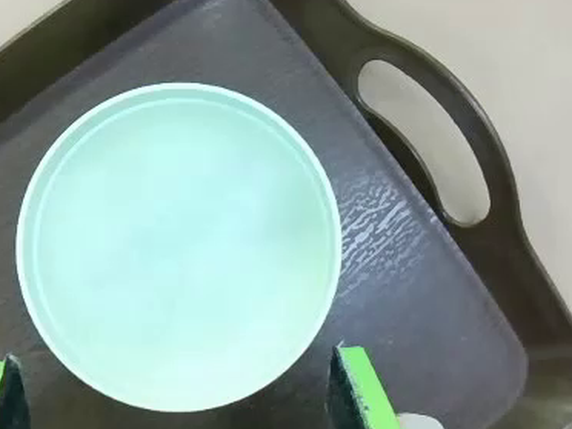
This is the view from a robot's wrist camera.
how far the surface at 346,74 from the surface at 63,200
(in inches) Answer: It's about 5.3 inches.
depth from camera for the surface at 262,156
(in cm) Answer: The surface at 262,156 sits about 19.2 centimetres away.
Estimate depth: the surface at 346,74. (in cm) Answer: About 24.7 centimetres from the camera.
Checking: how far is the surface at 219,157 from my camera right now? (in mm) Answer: About 194 millimetres from the camera.
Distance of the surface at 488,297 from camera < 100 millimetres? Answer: no
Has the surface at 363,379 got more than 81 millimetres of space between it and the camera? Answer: yes
